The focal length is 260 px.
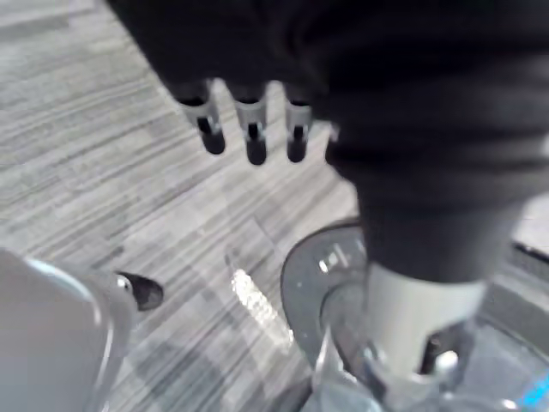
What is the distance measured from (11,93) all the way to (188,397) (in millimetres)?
708

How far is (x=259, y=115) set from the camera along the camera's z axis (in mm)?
158

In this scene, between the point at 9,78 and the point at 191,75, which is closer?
the point at 191,75

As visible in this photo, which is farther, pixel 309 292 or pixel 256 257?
pixel 256 257

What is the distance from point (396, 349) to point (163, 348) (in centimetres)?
60.3

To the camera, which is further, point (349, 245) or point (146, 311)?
point (146, 311)

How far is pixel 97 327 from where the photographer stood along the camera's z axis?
0.661 ft

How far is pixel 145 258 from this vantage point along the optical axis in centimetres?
56.3

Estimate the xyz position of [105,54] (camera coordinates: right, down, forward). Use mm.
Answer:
(-409, -363, 604)

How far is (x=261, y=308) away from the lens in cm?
67.9

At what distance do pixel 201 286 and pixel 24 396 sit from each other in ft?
1.522

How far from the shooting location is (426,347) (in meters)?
0.068

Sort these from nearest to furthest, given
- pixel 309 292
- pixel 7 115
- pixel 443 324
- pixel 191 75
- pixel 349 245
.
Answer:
pixel 443 324, pixel 191 75, pixel 349 245, pixel 309 292, pixel 7 115

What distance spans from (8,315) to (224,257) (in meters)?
0.504

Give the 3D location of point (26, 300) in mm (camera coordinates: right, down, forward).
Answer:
(-163, 57, 164)

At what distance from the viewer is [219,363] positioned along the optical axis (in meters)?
0.597

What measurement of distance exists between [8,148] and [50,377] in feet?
1.726

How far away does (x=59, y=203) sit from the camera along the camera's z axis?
0.505 m

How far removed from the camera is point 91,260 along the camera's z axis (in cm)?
51.3

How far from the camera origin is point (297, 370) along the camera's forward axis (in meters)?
0.695

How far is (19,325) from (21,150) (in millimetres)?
506

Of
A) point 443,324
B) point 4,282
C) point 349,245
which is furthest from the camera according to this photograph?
point 349,245

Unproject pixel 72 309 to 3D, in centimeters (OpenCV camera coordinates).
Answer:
(-15.0, 7.1, 18.7)
